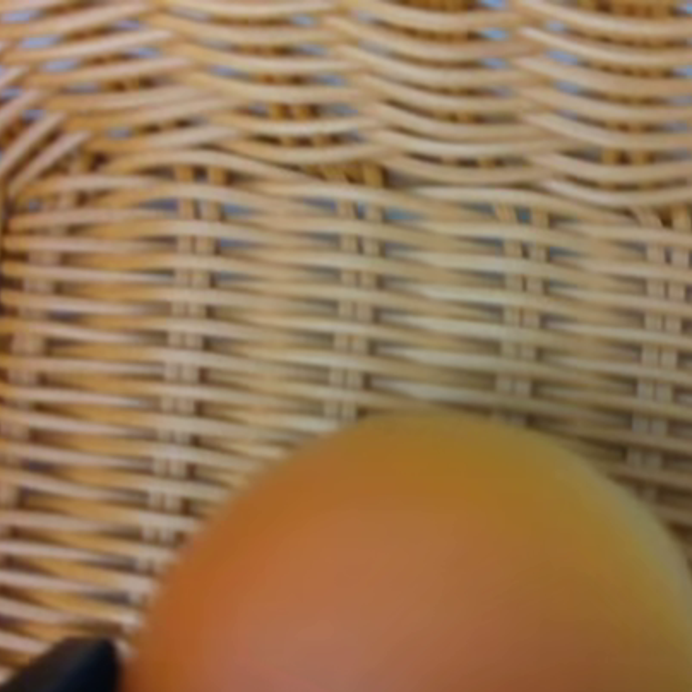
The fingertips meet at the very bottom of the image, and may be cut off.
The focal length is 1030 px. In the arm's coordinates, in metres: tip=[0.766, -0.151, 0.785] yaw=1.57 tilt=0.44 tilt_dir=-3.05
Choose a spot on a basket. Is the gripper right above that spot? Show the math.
Basket: at (605, 259)
Going straight down, the gripper lands at: (505, 683)
Offset right in the picture ≈ 0.017 m
Offset up in the picture ≈ 0.060 m
Picture right, in the arm's axes = (cos(yaw), sin(yaw)) = (cos(1.57), sin(1.57)) = (0.001, 1.000)
Picture up, in the arm's axes = (-sin(yaw), cos(yaw)) = (-1.000, 0.001)
Move = offset right × picture right + offset up × picture up = 0.017 × (0.001, 1.000) + 0.060 × (-1.000, 0.001) = (-0.060, 0.017) m
Target = tip + move = (0.766, -0.151) + (-0.060, 0.017) = (0.706, -0.134) m
Distance to move = √((-0.060)² + 0.017²) = 0.062 m
Lined up (within 0.02 m)? 0.062 ≥ 0.02, so no
